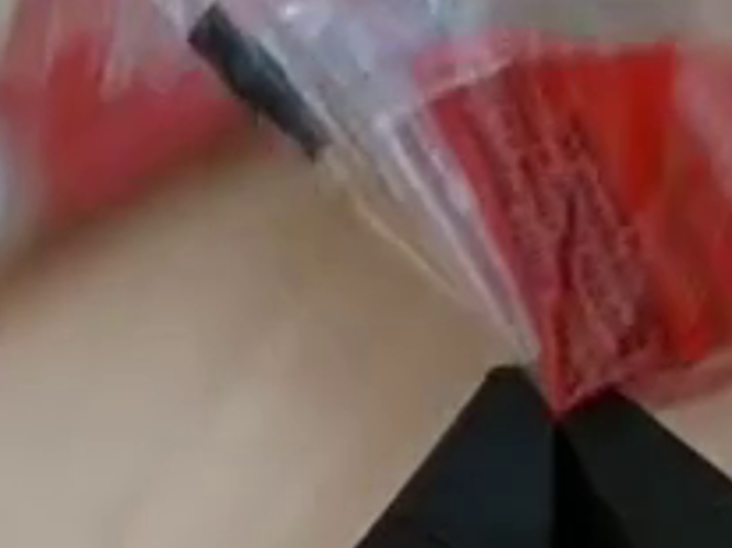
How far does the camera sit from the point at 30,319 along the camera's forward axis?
8.28 inches

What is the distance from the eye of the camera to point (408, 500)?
78 millimetres

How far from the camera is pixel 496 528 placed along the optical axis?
0.239 ft

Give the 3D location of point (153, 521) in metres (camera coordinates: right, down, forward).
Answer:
(-0.036, 0.043, 0.201)

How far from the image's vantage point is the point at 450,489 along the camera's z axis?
78 millimetres

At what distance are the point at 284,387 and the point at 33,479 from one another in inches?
1.80

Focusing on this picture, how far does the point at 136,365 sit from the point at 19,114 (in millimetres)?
49

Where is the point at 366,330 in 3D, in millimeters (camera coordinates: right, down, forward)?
(0, 10, 215)

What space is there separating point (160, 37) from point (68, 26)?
0.017m

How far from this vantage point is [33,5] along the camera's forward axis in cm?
21.6

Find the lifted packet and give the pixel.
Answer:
[465, 121]

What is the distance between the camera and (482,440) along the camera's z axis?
0.087 m

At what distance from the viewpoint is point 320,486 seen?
205 mm

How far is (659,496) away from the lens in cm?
7.6

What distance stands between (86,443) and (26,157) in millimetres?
51
